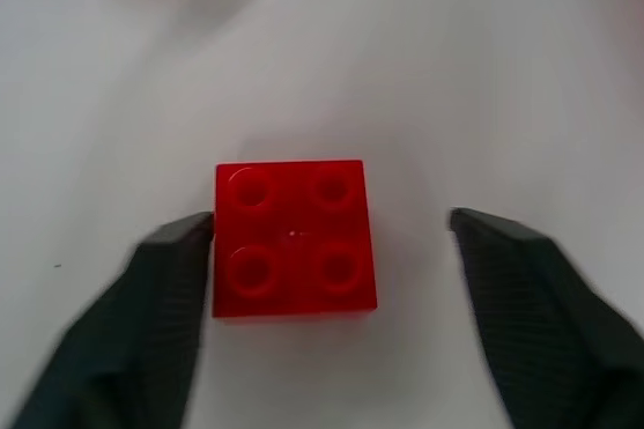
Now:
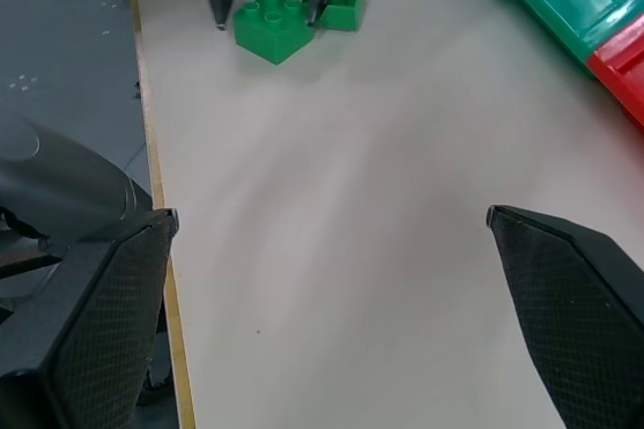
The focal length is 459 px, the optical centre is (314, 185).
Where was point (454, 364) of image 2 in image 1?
hidden
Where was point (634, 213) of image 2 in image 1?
[624, 78]
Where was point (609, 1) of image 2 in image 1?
out of view
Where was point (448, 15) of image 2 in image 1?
out of view
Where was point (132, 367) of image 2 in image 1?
on the gripper
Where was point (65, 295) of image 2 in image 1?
on the gripper
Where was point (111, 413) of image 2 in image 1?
on the gripper
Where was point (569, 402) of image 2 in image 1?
on the gripper
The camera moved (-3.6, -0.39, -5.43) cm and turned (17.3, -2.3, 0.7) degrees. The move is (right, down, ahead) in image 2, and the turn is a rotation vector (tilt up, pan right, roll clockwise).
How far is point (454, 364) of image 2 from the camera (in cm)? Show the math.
In image 1: hidden, so can't triangulate
Estimated depth ≈ 14.9 cm
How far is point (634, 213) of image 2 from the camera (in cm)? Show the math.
In image 1: (624, 78)
Lens distortion: small
Corrected for the turn = (624, 78) rotated by (-17.3, 2.3, -0.7) degrees = (643, 214)
Disparity in x = 643 − 634 = 9 px, too small to triangulate
Estimated depth ≈ 18.4 cm
